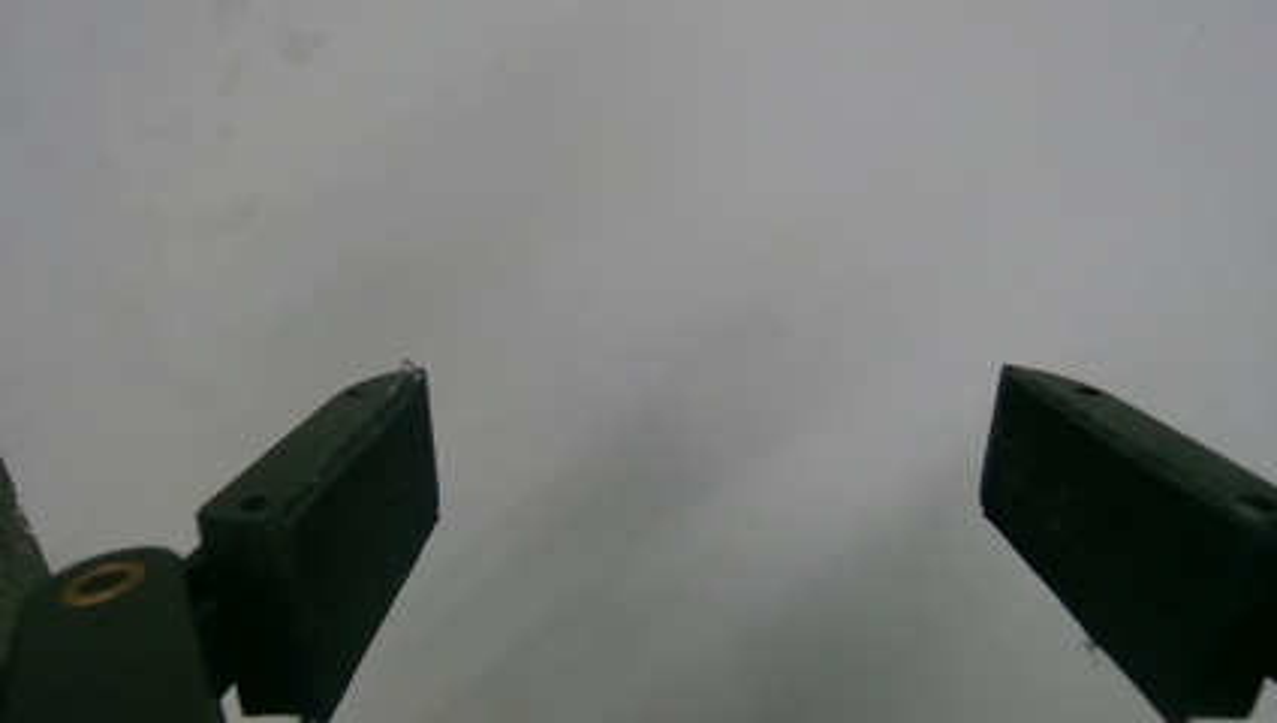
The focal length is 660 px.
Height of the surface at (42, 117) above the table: 0 cm
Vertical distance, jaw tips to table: 4 cm
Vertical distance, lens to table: 15 cm
